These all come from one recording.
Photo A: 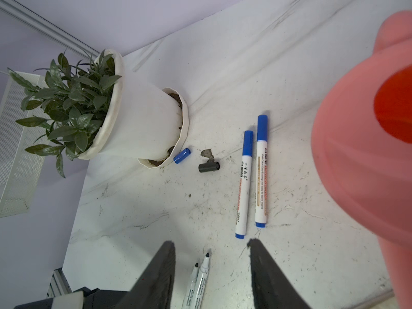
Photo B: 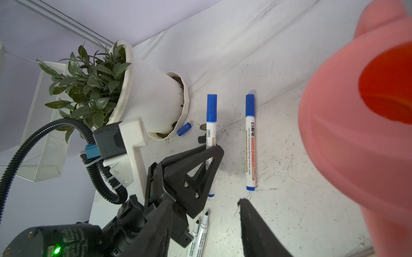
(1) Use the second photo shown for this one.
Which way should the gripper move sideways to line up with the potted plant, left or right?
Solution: left
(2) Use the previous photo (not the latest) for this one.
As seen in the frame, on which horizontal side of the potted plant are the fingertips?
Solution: right
